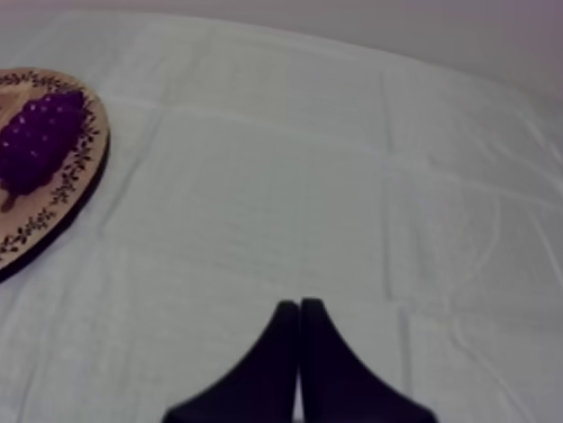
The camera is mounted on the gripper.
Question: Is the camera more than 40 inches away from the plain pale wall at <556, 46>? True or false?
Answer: false

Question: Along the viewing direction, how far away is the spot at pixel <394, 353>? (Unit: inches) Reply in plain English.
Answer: The distance between the camera and the spot at pixel <394, 353> comes out to 11.5 inches.

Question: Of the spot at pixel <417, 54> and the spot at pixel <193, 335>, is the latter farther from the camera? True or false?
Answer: false

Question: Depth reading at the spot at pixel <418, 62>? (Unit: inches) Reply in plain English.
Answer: Looking through the camera, the spot at pixel <418, 62> is about 23.7 inches away.

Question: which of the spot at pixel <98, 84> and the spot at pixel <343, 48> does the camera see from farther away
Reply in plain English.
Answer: Comparing how far the spot at pixel <98, 84> and the spot at pixel <343, 48> are from the camera, the farther is the spot at pixel <343, 48>.

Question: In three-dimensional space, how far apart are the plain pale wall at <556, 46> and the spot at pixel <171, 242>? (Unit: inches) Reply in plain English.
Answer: distance from the plain pale wall at <556, 46> to the spot at pixel <171, 242> is roughly 24.9 inches

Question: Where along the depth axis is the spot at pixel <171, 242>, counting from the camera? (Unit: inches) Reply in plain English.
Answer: The range from the camera to the spot at pixel <171, 242> is 12.5 inches.

